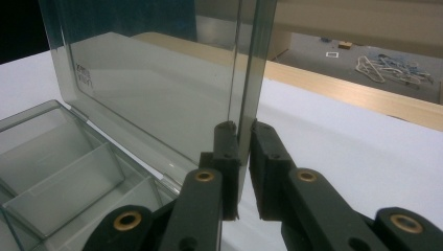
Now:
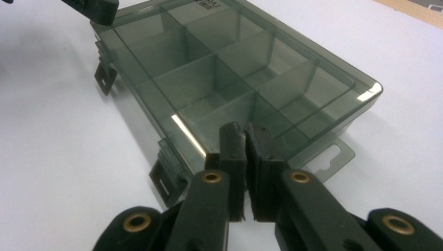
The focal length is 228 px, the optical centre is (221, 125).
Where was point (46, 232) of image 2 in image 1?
out of view
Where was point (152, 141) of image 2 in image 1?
out of view
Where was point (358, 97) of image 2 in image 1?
hidden
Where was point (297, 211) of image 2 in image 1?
on the gripper
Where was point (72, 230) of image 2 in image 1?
out of view
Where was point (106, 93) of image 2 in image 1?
out of view
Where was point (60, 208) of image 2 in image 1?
out of view
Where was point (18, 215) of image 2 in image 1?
out of view
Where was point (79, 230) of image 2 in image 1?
out of view
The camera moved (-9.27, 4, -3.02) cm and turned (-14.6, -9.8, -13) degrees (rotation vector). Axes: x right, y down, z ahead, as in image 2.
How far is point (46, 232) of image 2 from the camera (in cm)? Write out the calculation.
Same point in image 1: out of view, so can't triangulate
Estimated depth ~ 13.7 cm
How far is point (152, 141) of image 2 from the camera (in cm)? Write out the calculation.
Same point in image 1: out of view, so can't triangulate
Estimated depth ~ 17.5 cm
